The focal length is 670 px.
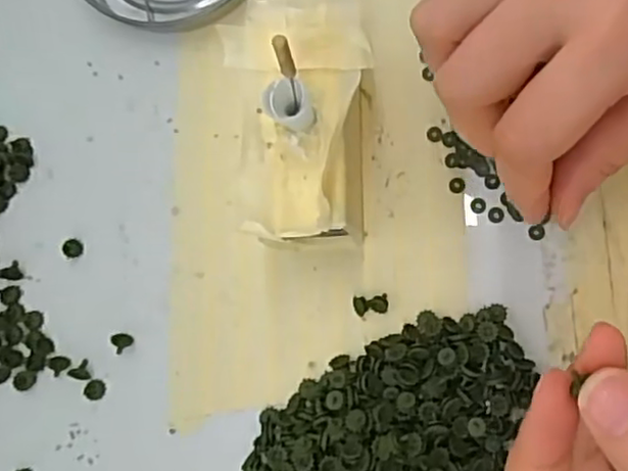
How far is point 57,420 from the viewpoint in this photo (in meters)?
0.27

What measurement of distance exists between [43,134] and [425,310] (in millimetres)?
162

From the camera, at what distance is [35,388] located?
271 millimetres

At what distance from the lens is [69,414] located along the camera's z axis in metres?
0.27

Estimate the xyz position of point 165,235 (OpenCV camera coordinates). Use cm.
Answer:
(-5.1, -0.1, 27.1)

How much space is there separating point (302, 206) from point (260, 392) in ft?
0.24

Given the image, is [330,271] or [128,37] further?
[128,37]

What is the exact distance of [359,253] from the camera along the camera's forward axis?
251 millimetres

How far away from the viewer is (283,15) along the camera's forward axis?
0.24 m

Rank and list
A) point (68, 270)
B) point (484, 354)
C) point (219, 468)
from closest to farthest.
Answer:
point (484, 354)
point (219, 468)
point (68, 270)

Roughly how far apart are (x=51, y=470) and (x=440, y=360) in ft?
0.47

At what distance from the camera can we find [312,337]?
25.1 centimetres

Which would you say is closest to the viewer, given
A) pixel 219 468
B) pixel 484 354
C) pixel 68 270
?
pixel 484 354

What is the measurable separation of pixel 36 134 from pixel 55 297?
0.210ft

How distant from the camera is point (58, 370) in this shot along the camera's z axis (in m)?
0.27

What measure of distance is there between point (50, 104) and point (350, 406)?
0.544ft

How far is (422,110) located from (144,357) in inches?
5.36

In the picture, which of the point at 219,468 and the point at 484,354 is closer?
the point at 484,354

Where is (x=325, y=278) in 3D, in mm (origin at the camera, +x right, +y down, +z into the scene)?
(6, 16, 253)

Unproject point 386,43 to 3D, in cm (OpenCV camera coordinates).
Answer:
(3.0, -7.6, 26.1)

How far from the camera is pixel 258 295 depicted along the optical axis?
0.26 meters

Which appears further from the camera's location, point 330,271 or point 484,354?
point 330,271

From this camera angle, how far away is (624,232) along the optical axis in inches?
8.97
